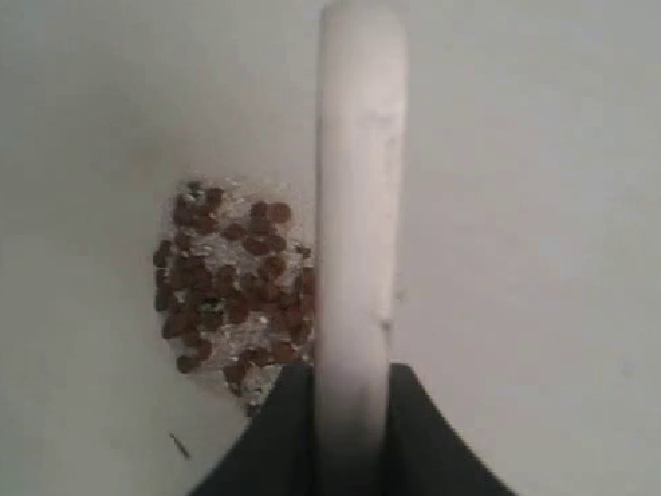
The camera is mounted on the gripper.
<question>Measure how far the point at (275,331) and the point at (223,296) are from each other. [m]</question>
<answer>roughly 0.029 m</answer>
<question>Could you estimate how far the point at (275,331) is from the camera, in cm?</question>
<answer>That's 25.3 cm.</answer>
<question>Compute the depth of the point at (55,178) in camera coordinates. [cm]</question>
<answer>About 34.4 cm.</answer>
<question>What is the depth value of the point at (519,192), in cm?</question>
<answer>Its depth is about 21.3 cm.</answer>
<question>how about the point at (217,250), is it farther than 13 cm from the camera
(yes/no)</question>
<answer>yes</answer>
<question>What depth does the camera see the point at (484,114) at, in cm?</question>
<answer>It's about 22.2 cm away.</answer>
